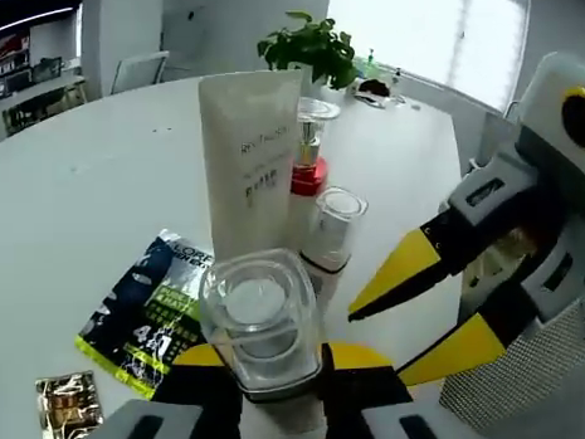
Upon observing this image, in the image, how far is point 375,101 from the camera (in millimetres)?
1108

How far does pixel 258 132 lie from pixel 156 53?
1.337 m

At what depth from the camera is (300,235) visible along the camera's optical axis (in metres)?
0.159

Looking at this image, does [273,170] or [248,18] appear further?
[248,18]

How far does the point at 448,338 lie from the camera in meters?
0.093

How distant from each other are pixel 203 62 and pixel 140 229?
10.215 ft

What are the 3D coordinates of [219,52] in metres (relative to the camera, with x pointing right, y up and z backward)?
(-0.797, 1.879, -2.478)

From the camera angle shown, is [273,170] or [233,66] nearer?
[273,170]

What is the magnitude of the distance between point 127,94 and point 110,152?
0.572m

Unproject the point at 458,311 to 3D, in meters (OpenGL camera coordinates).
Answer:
(0.186, -0.101, -0.242)

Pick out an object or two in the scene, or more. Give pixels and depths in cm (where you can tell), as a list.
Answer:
- tall cream tube (250, 160): 9.9 cm
- small gold packet (68, 408)
- red-collared clear bottle (310, 154)
- dark flat sachet (152, 317): 18.9 cm
- small clear-capped bottle (331, 227)
- round white table (37, 235)

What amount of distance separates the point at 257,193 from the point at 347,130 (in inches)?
23.84

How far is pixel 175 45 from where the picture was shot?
2.599 m

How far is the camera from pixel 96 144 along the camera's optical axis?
0.434 meters

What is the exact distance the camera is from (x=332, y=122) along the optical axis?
0.685 meters

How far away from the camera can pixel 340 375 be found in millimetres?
75

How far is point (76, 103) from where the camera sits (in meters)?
2.150

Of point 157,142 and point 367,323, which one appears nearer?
point 367,323
